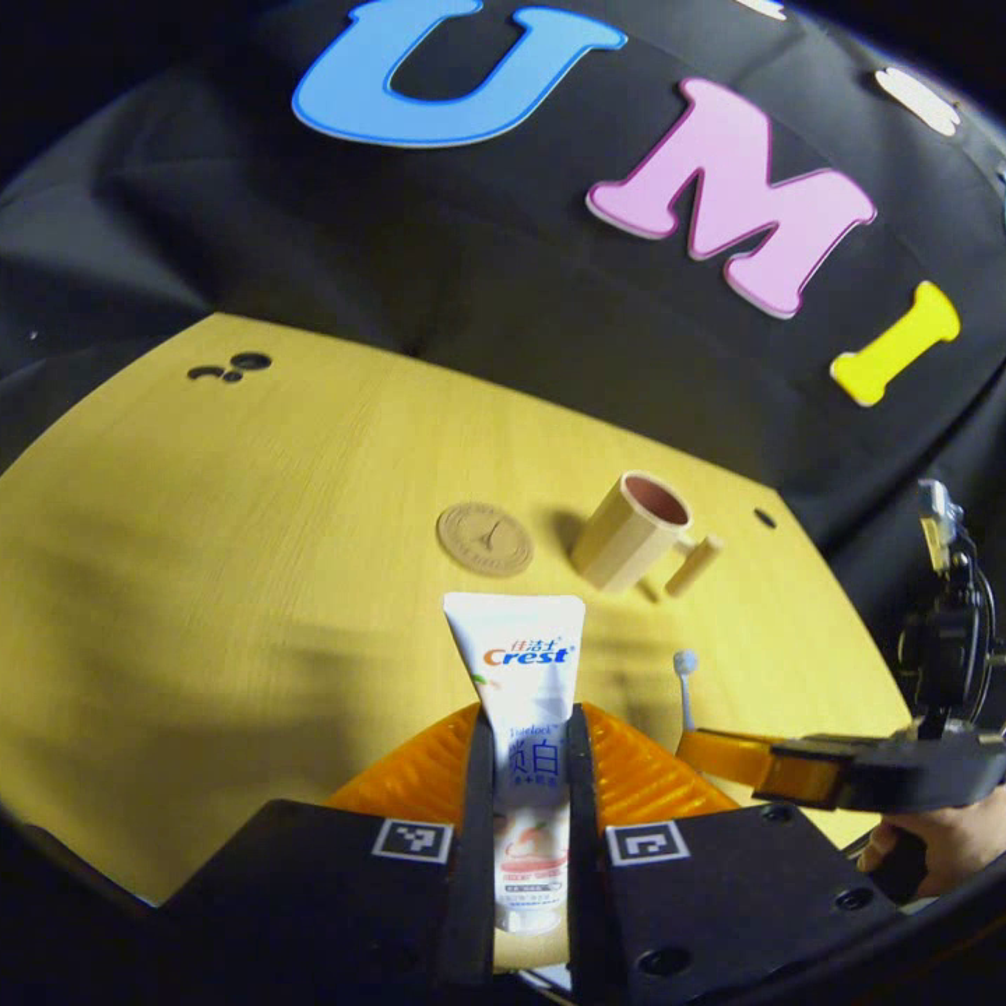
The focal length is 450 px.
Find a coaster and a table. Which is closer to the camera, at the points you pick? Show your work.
Coaster: at (485, 541), depth ≈ 39.7 cm
Table: at (203, 559), depth ≈ 24.9 cm
Comparison: 24.9 < 39.7
Closer to the camera: table
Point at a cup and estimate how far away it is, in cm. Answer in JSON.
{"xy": [633, 531], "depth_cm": 37.7}
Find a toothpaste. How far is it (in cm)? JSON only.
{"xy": [523, 727], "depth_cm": 12.2}
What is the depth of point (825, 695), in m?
0.434
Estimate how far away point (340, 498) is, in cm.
35.8
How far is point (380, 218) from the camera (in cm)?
38.7
